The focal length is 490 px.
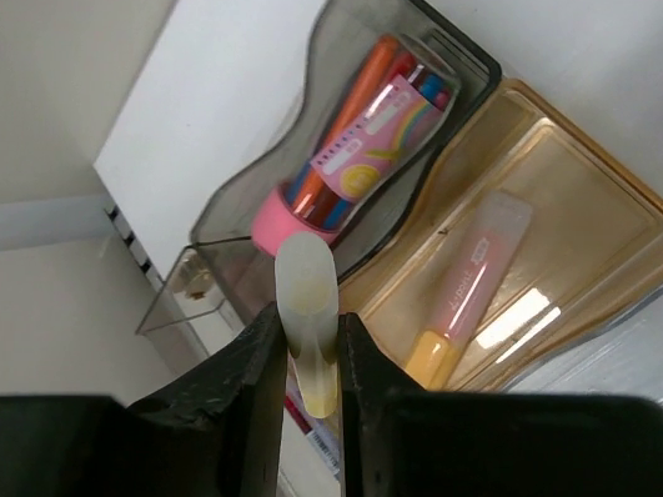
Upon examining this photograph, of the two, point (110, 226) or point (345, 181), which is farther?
point (110, 226)

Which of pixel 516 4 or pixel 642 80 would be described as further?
pixel 516 4

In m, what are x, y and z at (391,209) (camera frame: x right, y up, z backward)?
(0.032, 0.021, -0.261)

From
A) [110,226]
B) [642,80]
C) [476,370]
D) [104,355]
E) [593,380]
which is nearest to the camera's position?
[642,80]

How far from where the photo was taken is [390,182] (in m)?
0.251

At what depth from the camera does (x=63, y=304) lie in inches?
14.81

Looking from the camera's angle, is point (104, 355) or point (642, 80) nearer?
point (642, 80)

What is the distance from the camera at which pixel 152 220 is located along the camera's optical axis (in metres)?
0.379

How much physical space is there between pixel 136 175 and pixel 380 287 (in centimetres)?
22.5

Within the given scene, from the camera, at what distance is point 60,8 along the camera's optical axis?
0.292 meters

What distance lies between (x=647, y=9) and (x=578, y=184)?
7.0cm

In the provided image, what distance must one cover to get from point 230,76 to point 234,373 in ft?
0.870

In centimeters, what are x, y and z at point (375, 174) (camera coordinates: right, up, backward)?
(2.0, 3.4, -22.9)

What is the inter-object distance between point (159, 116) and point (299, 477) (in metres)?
0.274

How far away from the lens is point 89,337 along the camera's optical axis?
14.56 inches

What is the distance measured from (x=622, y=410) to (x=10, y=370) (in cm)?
37.7

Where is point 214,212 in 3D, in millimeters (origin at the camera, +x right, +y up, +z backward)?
(-61, 18, -257)

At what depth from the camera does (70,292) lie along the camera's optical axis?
38.6 cm

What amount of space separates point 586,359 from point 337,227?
13.2 cm

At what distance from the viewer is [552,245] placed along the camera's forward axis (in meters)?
0.221

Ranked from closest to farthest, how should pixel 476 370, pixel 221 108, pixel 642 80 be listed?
pixel 642 80, pixel 476 370, pixel 221 108

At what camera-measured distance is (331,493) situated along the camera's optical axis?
1.031ft

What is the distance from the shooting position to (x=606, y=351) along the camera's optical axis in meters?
0.214
